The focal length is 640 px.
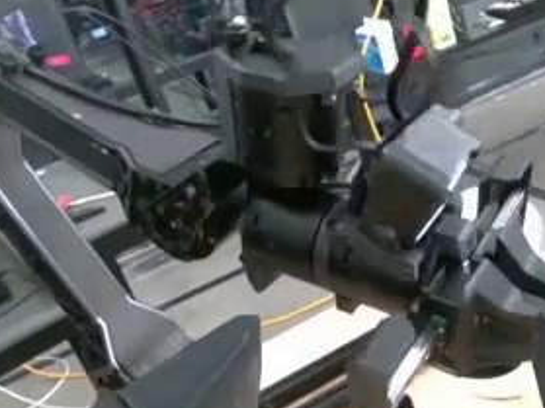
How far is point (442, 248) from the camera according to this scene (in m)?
0.305

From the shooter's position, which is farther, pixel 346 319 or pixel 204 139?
pixel 346 319

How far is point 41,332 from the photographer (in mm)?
915

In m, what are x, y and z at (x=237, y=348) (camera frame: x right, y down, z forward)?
(-0.005, 0.020, 0.089)

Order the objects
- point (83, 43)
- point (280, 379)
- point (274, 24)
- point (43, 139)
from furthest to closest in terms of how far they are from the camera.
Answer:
point (83, 43), point (280, 379), point (43, 139), point (274, 24)

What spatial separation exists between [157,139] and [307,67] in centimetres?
13.5

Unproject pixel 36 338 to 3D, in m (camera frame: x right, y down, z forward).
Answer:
(-0.325, 0.188, 0.913)

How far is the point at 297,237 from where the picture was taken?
1.098 feet

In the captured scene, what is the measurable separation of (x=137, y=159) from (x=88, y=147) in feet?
0.134

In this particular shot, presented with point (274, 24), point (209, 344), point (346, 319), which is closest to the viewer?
point (209, 344)

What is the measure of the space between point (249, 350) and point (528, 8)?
102.23 inches

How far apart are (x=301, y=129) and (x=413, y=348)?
11.8 centimetres

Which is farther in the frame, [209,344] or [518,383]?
[518,383]

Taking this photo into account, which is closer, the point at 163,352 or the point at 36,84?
the point at 36,84

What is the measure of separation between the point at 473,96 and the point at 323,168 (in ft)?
13.240

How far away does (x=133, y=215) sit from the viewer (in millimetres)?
398

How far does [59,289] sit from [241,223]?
0.751 feet

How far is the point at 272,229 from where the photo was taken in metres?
0.342

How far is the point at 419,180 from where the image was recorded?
0.280m

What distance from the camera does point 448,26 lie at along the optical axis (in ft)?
7.414

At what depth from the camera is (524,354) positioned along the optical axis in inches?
11.23

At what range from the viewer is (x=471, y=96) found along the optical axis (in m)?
4.066

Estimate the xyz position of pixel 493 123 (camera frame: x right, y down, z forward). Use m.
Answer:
(1.324, -0.480, 3.673)
